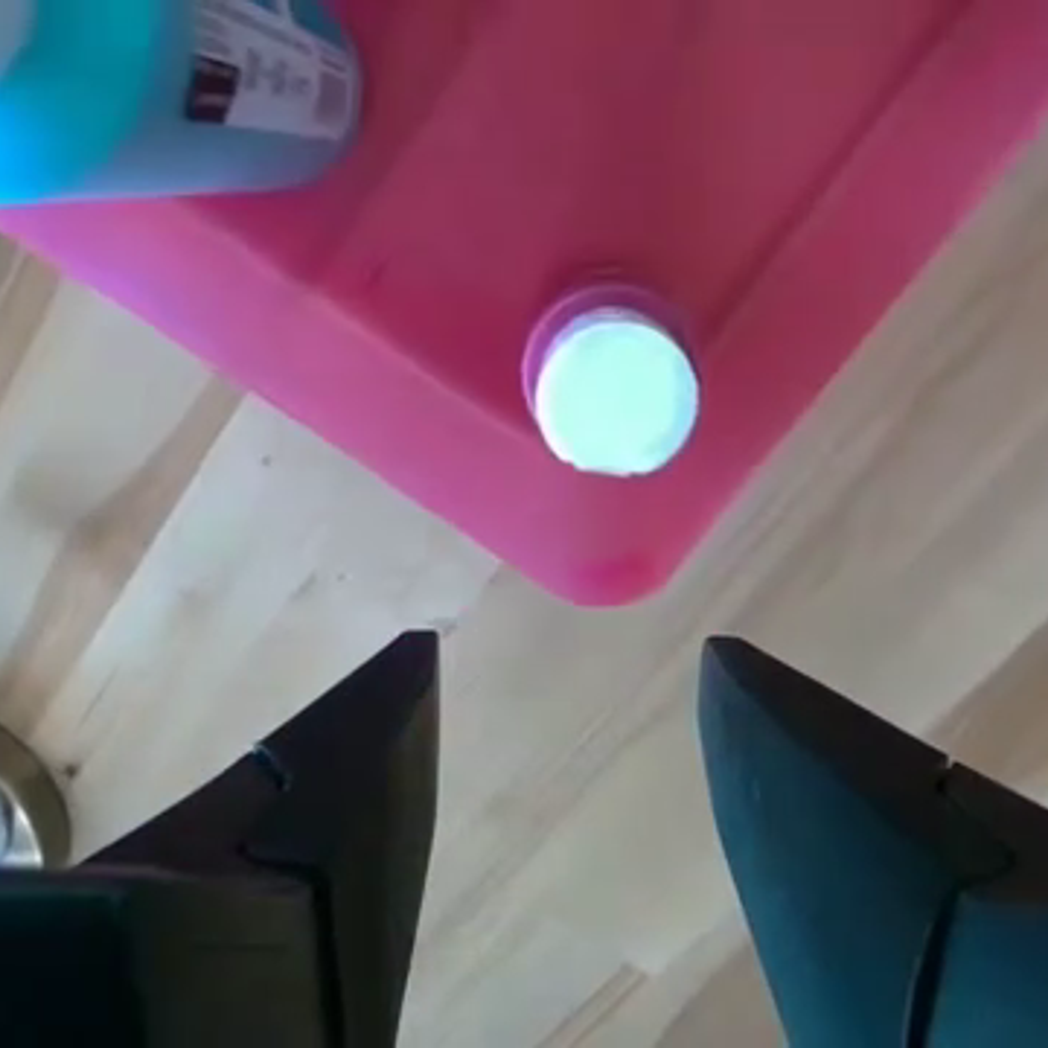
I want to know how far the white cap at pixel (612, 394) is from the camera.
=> Looks like 0.156 m.
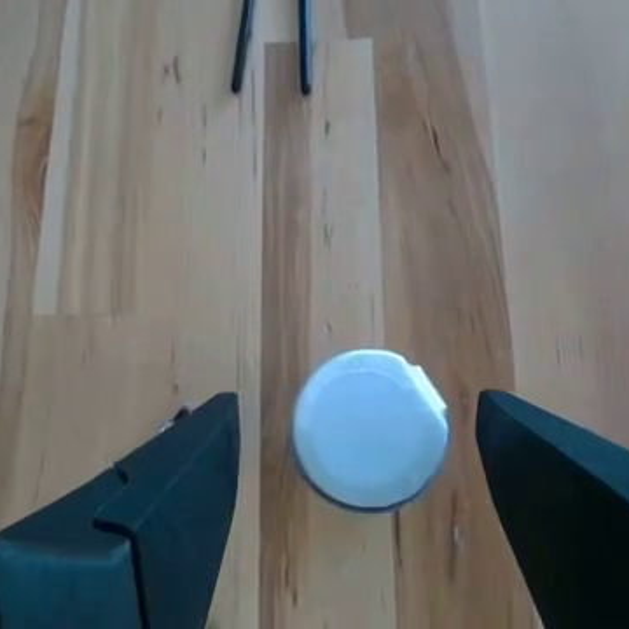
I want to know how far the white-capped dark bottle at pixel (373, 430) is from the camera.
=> Looks like 0.098 m.
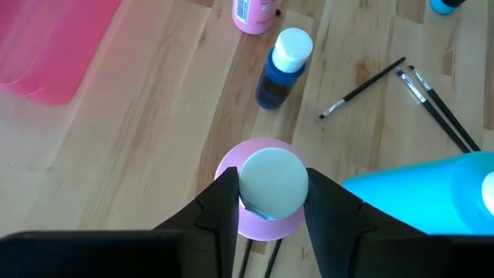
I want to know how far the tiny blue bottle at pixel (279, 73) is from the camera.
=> Looks like 0.203 m.
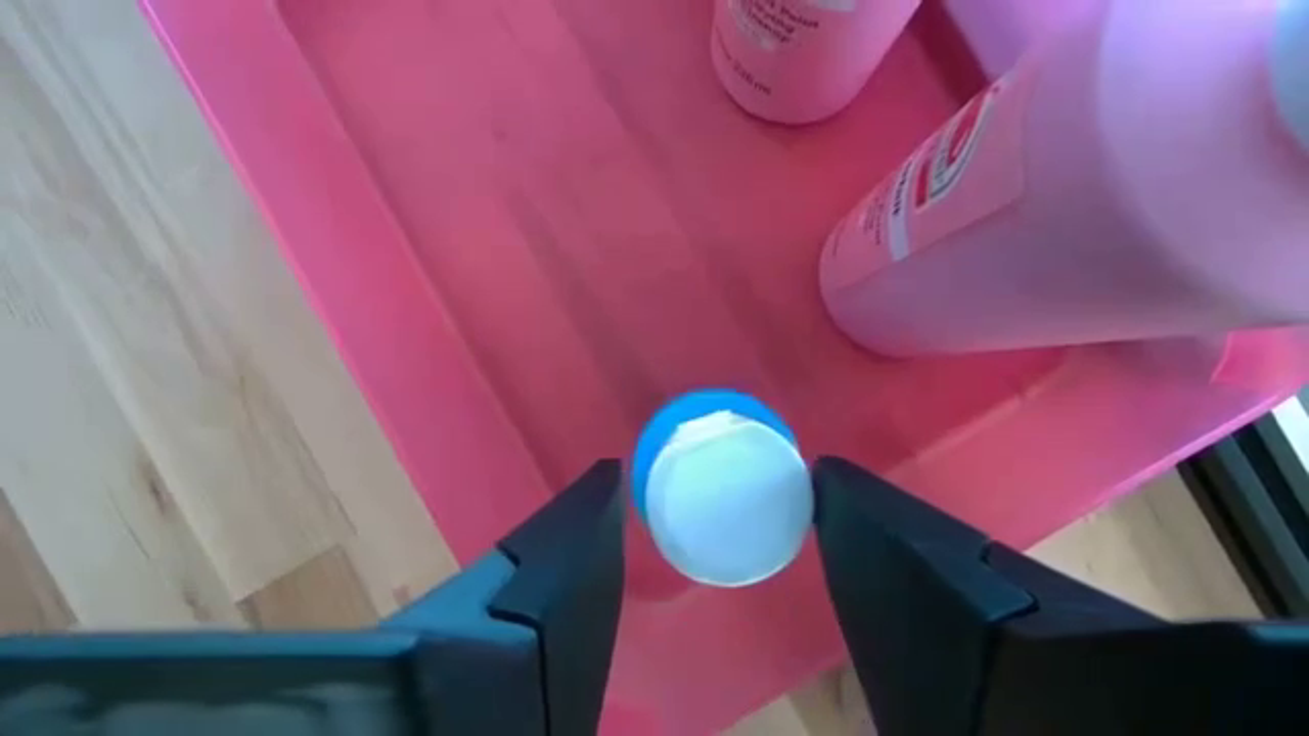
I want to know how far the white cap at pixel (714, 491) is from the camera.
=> Looks like 0.103 m.
